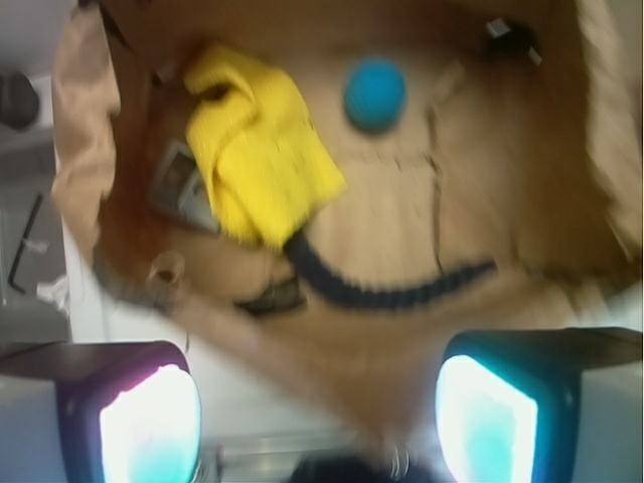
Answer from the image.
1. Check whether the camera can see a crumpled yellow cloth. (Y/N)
Y
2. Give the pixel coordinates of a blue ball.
(374, 93)
